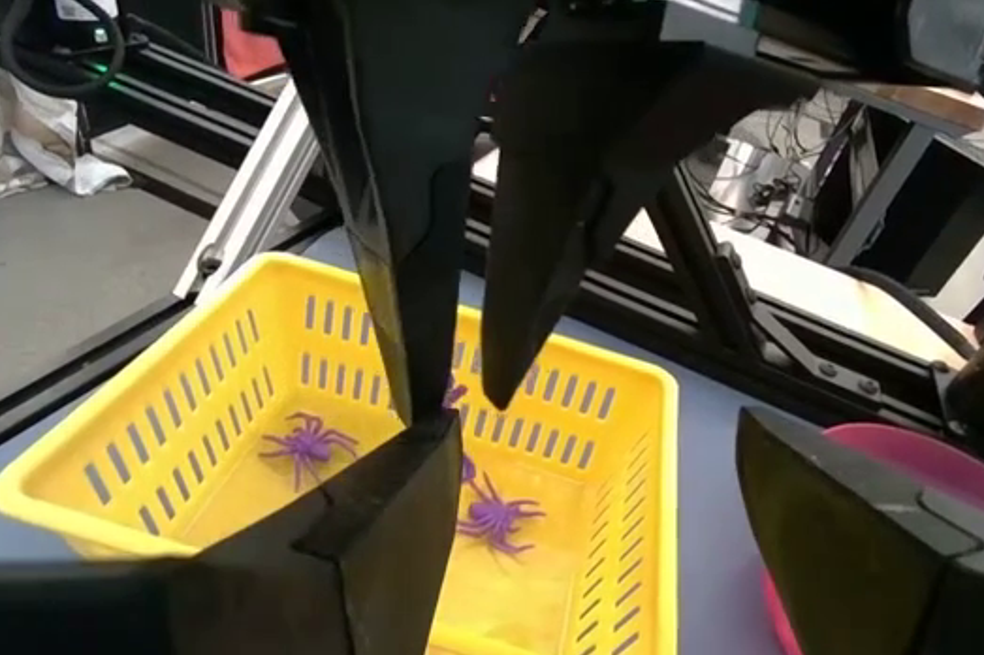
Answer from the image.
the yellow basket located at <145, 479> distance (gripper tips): 13.8 cm
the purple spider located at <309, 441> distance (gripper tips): 14.5 cm
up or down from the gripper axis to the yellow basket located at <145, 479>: down
